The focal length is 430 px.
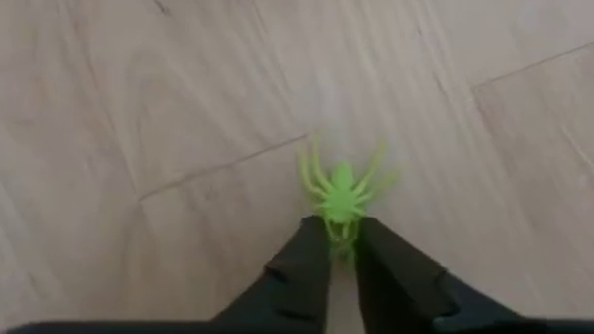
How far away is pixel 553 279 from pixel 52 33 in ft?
0.526

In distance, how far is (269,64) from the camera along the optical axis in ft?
0.408

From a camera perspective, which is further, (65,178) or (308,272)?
(65,178)

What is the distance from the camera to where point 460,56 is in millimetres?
128

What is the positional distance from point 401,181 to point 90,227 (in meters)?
0.088

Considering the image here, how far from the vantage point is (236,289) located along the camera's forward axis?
118mm

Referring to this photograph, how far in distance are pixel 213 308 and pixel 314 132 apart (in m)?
0.056

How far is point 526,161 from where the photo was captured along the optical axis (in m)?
0.127

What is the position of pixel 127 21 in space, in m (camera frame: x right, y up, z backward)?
(-0.049, 0.042, -0.123)

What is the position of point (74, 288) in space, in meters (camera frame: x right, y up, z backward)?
(-0.060, -0.033, -0.115)

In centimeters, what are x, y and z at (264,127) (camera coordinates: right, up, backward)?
(-0.9, 1.1, -12.3)

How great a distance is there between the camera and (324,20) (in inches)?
4.99

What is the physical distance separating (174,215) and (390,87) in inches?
2.82

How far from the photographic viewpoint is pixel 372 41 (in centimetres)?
12.7

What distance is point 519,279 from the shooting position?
0.404 feet

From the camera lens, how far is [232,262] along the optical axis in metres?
0.119

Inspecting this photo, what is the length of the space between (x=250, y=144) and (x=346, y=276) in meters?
0.045

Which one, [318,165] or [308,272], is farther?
[318,165]

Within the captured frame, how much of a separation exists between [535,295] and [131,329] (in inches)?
4.79

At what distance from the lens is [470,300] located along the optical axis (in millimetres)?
65
